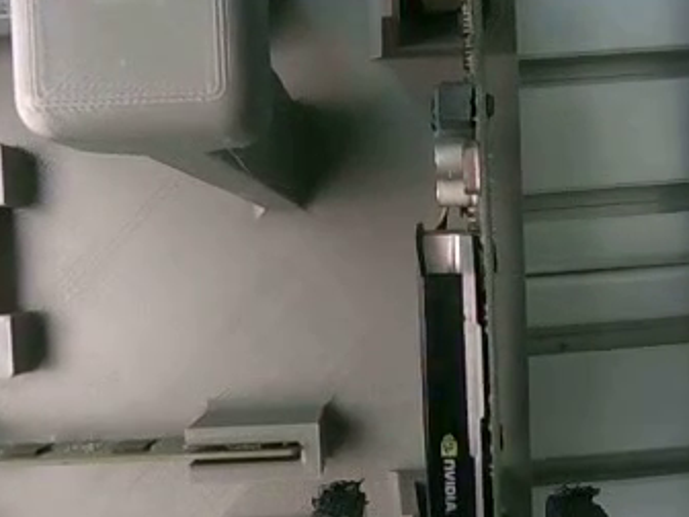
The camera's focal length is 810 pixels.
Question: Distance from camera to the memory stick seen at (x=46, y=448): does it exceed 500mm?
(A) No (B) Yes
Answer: A

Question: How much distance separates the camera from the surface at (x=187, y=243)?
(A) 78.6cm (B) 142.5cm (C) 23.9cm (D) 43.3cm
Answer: C

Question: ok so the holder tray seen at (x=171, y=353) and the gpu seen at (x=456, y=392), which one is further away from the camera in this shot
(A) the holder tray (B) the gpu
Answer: A

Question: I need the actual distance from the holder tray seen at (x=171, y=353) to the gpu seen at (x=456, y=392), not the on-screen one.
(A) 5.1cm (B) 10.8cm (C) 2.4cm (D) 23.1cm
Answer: B

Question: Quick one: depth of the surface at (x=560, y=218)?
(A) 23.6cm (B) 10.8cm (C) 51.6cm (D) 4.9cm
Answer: A

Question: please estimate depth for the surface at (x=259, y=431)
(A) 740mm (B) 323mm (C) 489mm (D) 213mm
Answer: D

